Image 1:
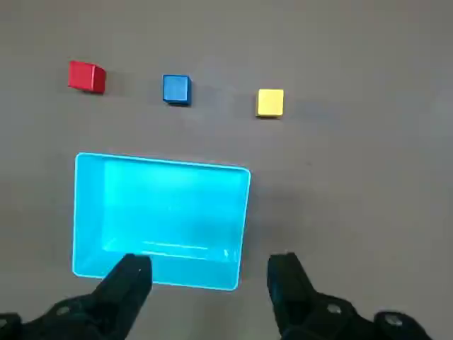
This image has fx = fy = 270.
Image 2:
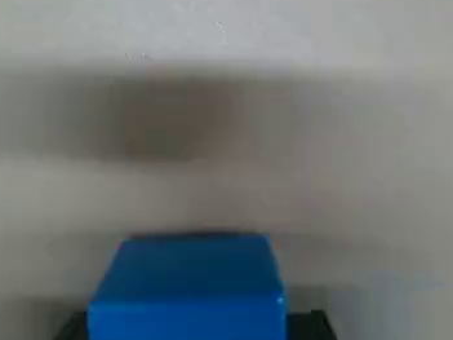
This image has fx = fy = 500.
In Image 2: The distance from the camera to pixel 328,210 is 176 mm.
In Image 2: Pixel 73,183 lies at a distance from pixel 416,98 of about 120 mm.
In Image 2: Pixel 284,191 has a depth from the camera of 174 mm.
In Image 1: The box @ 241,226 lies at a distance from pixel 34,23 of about 589 mm.
